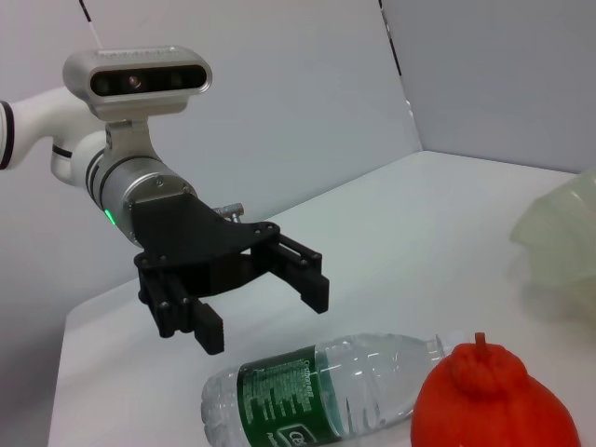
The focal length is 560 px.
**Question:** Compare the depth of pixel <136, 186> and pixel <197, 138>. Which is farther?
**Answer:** Pixel <197, 138>.

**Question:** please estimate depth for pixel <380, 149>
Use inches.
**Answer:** 36.5 inches.

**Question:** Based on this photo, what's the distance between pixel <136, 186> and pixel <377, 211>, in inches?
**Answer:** 17.3 inches.

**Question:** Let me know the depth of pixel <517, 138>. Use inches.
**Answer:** 27.9 inches.

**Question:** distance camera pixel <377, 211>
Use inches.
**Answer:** 29.5 inches.

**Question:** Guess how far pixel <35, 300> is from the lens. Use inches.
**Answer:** 32.3 inches.

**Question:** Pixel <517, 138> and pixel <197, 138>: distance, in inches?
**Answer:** 17.4 inches.

